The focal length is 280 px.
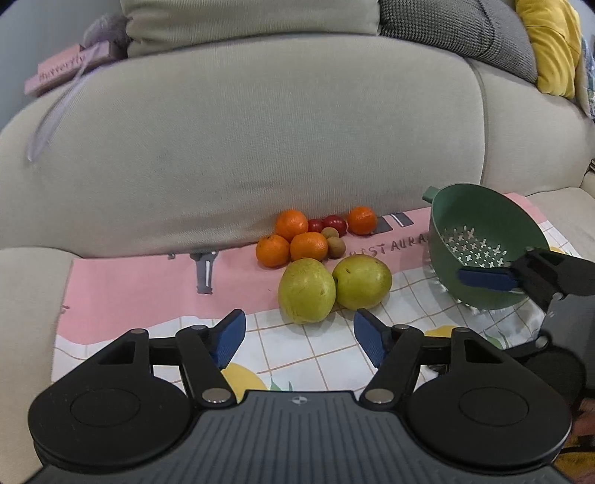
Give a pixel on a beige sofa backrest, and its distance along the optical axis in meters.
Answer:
[260,141], 0.336 meters

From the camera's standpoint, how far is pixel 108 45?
0.26 m

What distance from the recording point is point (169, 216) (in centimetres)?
34.6

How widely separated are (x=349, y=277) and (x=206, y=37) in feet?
1.18

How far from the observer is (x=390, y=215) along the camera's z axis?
0.43 metres

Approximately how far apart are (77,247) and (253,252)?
0.29 meters

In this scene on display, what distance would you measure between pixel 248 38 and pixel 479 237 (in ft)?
1.49

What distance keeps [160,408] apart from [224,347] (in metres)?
0.06

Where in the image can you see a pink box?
(63, 70)

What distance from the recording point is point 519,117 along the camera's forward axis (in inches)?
16.63

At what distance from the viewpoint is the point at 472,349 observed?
0.256ft

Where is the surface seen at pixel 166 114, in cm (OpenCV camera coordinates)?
(-16.9, -16.6, 29.2)

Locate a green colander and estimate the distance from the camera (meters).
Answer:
[479,238], 0.374 meters

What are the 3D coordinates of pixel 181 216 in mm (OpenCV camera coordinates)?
(-161, -40, 351)

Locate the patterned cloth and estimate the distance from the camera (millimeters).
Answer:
[130, 298], 292 millimeters

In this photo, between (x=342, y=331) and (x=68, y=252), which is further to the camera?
(x=68, y=252)

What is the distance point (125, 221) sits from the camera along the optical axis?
1.089 feet

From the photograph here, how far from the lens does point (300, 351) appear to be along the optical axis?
0.27 m

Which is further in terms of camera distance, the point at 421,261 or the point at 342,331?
the point at 421,261

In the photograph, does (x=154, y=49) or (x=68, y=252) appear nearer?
(x=154, y=49)

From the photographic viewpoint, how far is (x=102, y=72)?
0.860 feet
